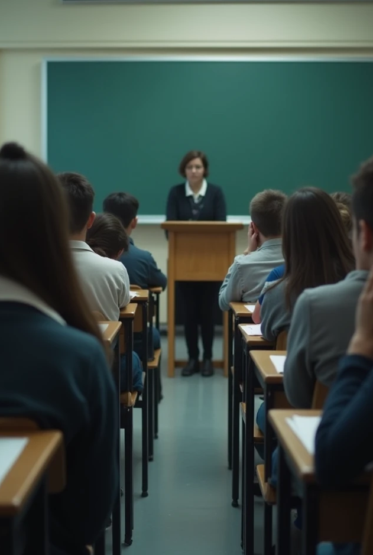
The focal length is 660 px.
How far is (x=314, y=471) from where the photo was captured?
40.7 inches

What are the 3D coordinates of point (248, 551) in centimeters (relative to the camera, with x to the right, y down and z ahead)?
(20, 89, 216)

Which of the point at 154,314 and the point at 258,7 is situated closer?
the point at 154,314

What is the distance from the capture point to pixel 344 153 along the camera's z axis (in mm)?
6371

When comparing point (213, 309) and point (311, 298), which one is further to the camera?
point (213, 309)

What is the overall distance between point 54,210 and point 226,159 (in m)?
5.37

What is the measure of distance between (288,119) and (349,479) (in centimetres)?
566

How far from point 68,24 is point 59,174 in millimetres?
4319

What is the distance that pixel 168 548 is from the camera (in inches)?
94.0

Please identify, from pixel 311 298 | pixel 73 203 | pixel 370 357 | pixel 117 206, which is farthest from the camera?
pixel 117 206

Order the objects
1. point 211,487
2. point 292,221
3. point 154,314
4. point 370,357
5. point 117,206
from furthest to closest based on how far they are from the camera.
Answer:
point 154,314
point 117,206
point 211,487
point 292,221
point 370,357

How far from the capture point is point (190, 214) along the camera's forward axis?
5.54m

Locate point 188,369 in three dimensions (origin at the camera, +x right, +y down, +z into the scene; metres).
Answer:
(0.02, 0.70, 5.08)

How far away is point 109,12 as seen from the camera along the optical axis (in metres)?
6.22

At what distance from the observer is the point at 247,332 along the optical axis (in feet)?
7.80

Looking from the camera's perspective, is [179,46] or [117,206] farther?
[179,46]

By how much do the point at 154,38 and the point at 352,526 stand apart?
5.81 metres

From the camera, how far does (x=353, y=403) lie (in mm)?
1012

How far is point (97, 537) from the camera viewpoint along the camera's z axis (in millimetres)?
1282

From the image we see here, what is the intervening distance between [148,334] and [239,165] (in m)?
3.37

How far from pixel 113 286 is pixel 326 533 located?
1.55 meters

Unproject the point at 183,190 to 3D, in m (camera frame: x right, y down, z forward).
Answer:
(-0.02, -0.73, 5.54)

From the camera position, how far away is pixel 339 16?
6.20 m
